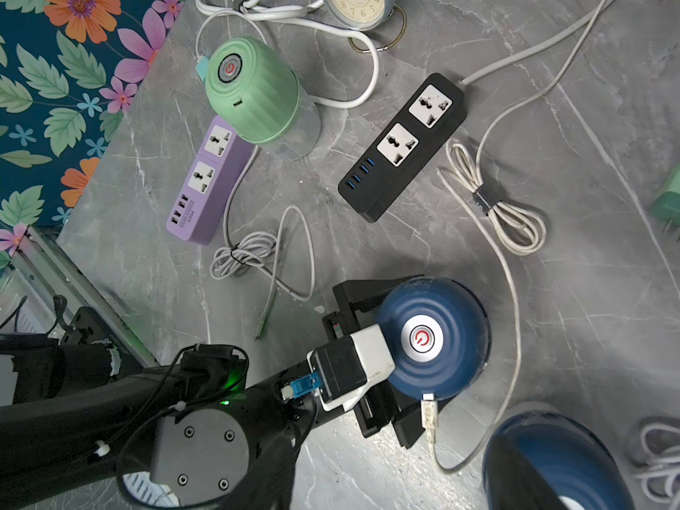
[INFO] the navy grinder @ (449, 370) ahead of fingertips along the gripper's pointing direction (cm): 10.1
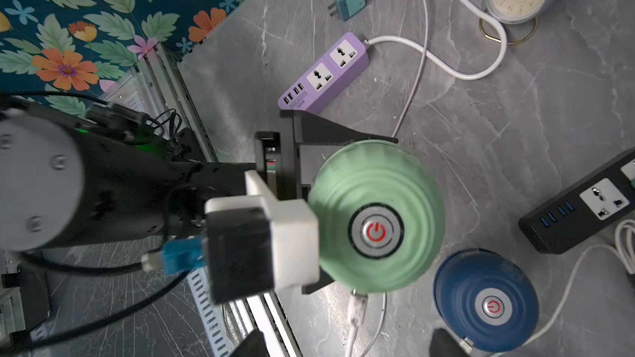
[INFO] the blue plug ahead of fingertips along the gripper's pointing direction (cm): 2.0
